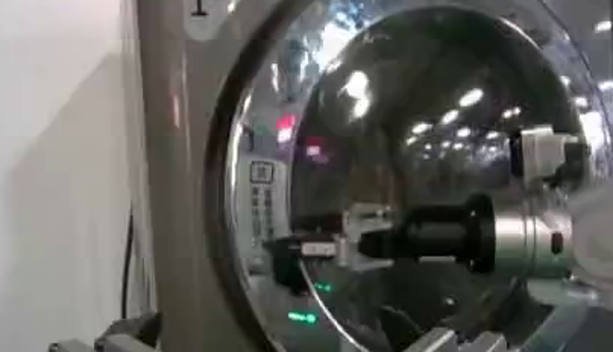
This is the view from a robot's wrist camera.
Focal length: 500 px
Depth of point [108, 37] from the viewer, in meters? It's roughly 1.131 meters from the lens.
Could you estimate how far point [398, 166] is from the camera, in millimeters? I'd estimate 657 millimeters.
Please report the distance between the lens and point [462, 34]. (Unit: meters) About 0.658 meters.
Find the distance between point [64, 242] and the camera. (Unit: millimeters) I'd say 1020 millimeters.
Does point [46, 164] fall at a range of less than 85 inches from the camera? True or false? true
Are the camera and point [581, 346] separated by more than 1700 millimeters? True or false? false
